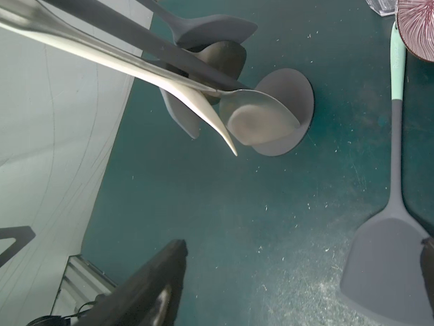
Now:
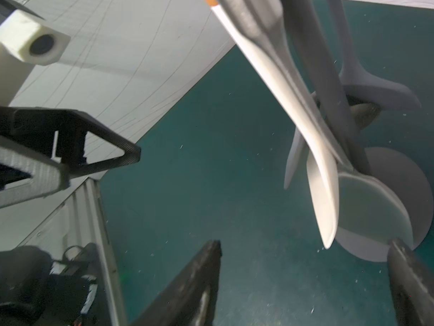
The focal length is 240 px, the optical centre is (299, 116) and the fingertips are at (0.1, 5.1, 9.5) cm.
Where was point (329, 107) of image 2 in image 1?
[158, 55]
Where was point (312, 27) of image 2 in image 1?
[88, 3]
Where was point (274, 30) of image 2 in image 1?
[38, 15]
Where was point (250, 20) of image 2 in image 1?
[13, 16]
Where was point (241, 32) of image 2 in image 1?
[17, 26]
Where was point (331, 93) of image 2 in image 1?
[148, 43]
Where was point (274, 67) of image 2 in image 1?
[65, 39]
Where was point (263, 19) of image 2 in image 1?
[21, 11]
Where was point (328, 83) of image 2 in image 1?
[138, 38]
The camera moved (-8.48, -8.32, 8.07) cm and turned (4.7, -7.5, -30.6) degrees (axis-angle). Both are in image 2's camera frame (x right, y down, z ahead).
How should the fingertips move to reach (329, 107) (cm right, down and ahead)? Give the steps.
Same point in image 1: (158, 55)
Lens distortion: small
Corrected for the turn = (158, 55) rotated by (-4.7, 7.5, 30.6) degrees = (240, 27)
Shift in x = 240 - 329 = -89 px
Pixels from centre = 240 - 299 = -59 px
Depth = (focal length · move right - pixels from centre · move ahead) / shift = (240 · (-8.48) - (-59) · 8.07) / (-89) = (-2035.2 - (-476.13)) / (-89) = -1559.07 / (-89) = 17.5 cm
Right of the camera = (x - centre x) · depth / focal length = (329 - 299) · 17.5 / 240 = 2.2 cm
Down from the camera = (y - centre y) · depth / focal length = (107 - 116) · 17.5 / 240 = -0.7 cm
From the fingertips = (right, down, depth) - fingertips = (2.2, -0.7, 17.5) - (0.1, 5.1, 9.5) = (2.1, -5.8, 8.0) cm
Would the fingertips close on that exact spot? no
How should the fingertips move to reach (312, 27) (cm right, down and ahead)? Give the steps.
Same point in image 1: (88, 3)
Lens distortion: small, but non-square pixels can throw off triangulation
Estimated depth ≈ 12.8 cm
Right of the camera ≈ 0.7 cm
Down from the camera ≈ -4.4 cm
From the fingertips = (right, down, depth) - fingertips = (0.7, -4.4, 12.8) - (0.1, 5.1, 9.5) = (0.6, -9.5, 3.3) cm
Would the fingertips close on that exact spot? no
